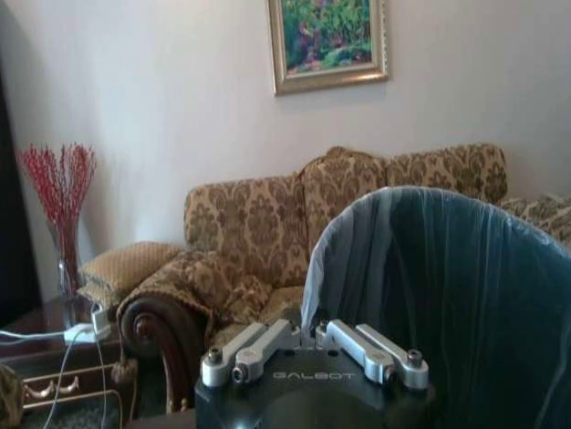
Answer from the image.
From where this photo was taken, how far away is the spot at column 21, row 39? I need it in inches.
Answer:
Roughly 79.0 in
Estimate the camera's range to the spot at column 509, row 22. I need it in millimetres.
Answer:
Roughly 2081 mm
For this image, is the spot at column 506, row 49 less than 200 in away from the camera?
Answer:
Yes
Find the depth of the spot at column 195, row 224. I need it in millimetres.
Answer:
Roughly 1812 mm
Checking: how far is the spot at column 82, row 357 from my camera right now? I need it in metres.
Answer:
Roughly 1.321 m
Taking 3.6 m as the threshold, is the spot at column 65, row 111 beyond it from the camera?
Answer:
No
